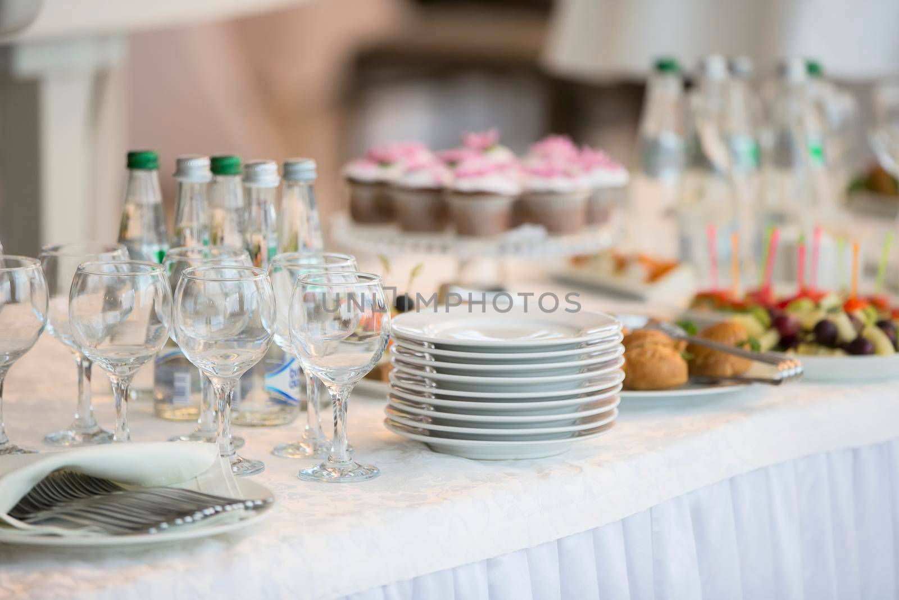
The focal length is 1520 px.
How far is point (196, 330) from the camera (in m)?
1.118
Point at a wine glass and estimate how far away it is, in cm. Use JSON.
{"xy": [339, 352], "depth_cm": 112.9}
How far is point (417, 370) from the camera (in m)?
1.234
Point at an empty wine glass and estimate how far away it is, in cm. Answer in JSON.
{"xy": [225, 335], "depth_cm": 112.1}
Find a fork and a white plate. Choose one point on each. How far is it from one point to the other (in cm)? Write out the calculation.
Fork: at (121, 505), depth ≈ 104.9 cm
White plate: at (509, 405), depth ≈ 120.8 cm
Difference across the image ≈ 28.1 cm
Depth difference = 120.8 − 104.9 = 15.9 cm
Distance = √(difference across the image² + depth difference²) = √(28.1² + 15.9²) = 32.3 cm
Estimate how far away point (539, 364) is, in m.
1.211
